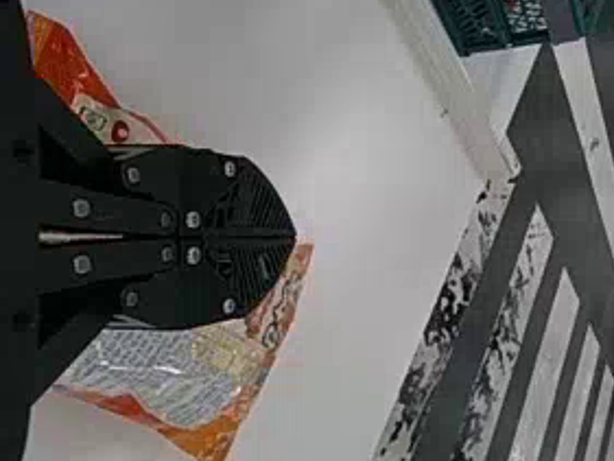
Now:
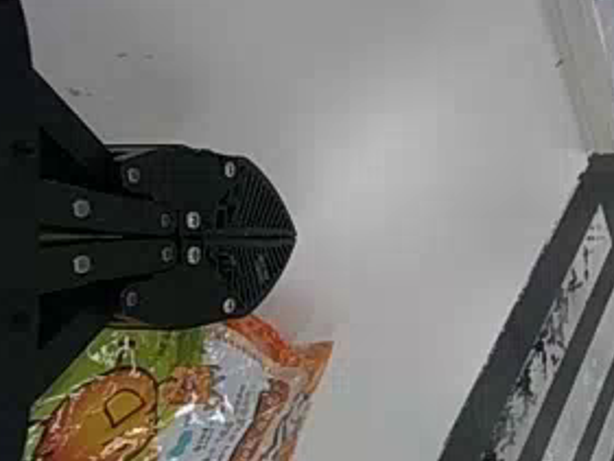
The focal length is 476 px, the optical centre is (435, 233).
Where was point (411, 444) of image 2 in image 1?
[347, 448]
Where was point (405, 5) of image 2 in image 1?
[295, 98]
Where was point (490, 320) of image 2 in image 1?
[408, 334]
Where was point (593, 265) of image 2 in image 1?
[537, 261]
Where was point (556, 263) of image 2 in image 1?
[501, 263]
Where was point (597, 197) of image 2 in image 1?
[534, 197]
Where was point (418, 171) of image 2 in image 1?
[324, 224]
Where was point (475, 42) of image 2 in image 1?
[362, 112]
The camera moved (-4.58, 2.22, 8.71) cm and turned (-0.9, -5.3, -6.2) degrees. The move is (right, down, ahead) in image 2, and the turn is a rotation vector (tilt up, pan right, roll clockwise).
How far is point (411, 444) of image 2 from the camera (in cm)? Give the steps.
Same point in image 1: (347, 448)
Lens distortion: small
With the camera's turn undone = (347, 448) rotated by (0.9, 5.3, 6.2) degrees = (371, 428)
Disparity in x = 371 − 411 = -40 px
Pixels from centre = 371 − 435 = -64 px
Depth = (focal length × move right − pixels from centre × move ahead) / disparity = (476 × (-4.58) − (-64) × 8.71) / (-40) = (-2180.08 − (-557.44)) / (-40) = -1622.64 / (-40) = 40.6 cm
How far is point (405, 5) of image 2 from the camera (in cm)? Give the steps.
Same point in image 1: (295, 98)
Lens distortion: small
With the camera's turn undone = (295, 98) rotated by (0.9, 5.3, 6.2) degrees = (356, 81)
Disparity in y = 81 − 5 = 76 px
Pixels from centre = 81 − 233 = -152 px
Depth = (focal length × move down − pixels from centre × move ahead) / disparity = (476 × 2.22 − (-152) × 8.71) / 76 = (1056.72 − (-1323.92)) / 76 = 2380.64 / 76 = 31.3 cm
